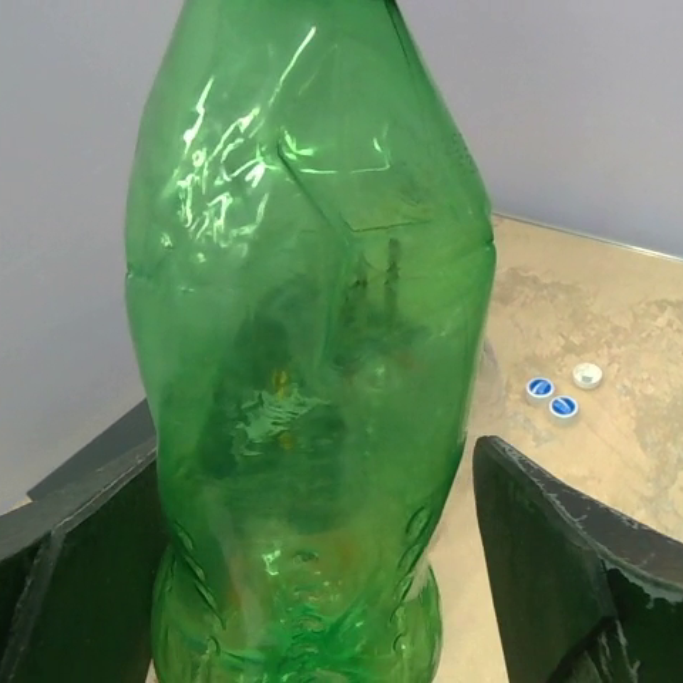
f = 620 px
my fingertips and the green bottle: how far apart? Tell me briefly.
The straight-line distance between the gripper tips and the green bottle is 3.1 inches.

